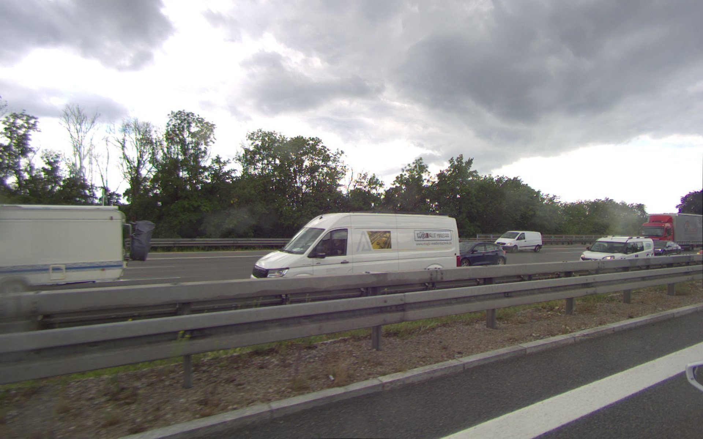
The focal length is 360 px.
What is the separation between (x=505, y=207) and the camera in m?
57.0

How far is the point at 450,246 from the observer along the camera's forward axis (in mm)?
12023

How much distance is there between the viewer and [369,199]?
5771 centimetres

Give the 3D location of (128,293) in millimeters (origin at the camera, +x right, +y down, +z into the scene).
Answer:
(-6764, 2069, 10810)

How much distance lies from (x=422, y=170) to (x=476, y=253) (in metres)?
41.4

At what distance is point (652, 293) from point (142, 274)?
13365 mm

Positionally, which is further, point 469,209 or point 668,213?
point 469,209

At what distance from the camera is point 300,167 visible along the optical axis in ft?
194

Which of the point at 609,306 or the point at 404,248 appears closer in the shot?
the point at 609,306

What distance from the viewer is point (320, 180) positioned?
183ft

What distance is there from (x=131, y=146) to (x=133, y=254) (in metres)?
50.9

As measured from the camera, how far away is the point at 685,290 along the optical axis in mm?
8188

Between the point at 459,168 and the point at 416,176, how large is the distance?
21.5 feet

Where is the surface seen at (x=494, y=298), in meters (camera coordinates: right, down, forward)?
(1.87, 0.97, 4.79)

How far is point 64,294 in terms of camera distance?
1033 centimetres

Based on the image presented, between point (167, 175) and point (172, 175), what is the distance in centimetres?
66

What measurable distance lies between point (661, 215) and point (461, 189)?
21.6m

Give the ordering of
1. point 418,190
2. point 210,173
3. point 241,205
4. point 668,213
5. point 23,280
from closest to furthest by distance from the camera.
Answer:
point 23,280, point 668,213, point 210,173, point 241,205, point 418,190

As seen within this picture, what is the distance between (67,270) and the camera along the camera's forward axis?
33.4 feet

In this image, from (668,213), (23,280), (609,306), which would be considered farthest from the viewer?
(668,213)

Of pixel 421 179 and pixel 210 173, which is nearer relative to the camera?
pixel 210 173

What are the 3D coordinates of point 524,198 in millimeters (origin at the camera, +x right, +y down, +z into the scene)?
(25136, -3324, 53081)

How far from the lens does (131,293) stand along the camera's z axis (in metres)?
10.7
